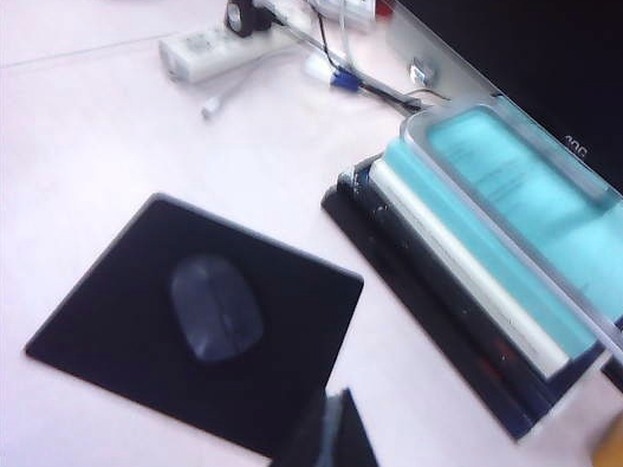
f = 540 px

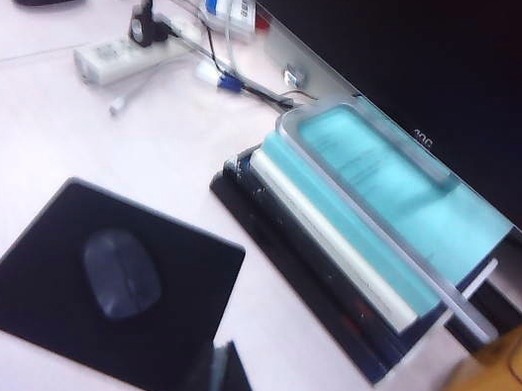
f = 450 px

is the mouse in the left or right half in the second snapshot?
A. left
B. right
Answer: A
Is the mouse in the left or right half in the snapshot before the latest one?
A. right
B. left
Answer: B
